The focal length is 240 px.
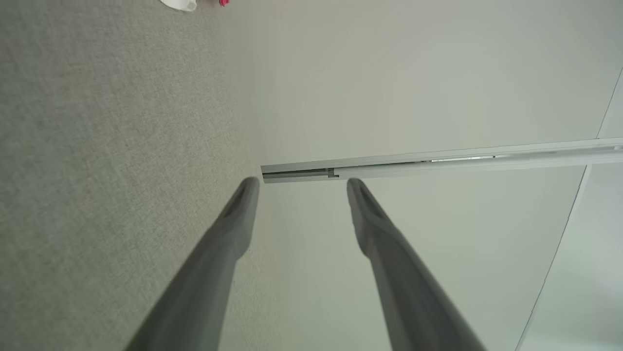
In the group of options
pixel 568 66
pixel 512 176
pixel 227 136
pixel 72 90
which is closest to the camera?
pixel 72 90

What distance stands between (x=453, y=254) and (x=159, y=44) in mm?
1012

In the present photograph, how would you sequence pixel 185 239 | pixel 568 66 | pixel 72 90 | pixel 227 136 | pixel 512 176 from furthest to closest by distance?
pixel 512 176
pixel 568 66
pixel 227 136
pixel 185 239
pixel 72 90

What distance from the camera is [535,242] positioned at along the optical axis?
0.790 m

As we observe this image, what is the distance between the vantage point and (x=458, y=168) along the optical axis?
2.370 feet

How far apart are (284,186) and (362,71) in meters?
0.427

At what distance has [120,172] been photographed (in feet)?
0.494

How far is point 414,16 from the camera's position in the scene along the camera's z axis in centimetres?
55.9

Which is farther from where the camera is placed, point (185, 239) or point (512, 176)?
point (512, 176)

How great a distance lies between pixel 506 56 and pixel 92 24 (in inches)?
30.91

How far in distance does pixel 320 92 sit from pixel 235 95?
0.353 meters

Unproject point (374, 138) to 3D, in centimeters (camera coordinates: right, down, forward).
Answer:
(18.6, -8.9, 70.1)

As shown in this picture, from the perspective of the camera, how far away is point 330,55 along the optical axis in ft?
2.012

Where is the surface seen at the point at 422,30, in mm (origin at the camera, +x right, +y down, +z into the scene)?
(271, -336, 570)

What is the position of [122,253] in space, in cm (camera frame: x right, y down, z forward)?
(-11.9, 5.4, 14.7)

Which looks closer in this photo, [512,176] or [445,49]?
[445,49]

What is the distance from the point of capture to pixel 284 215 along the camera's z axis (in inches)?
33.58

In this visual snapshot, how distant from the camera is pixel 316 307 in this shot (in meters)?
1.040

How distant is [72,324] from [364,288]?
1.005m

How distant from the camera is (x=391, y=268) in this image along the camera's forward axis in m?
0.069

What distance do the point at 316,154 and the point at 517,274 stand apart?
34.46 inches

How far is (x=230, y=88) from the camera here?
0.326 m
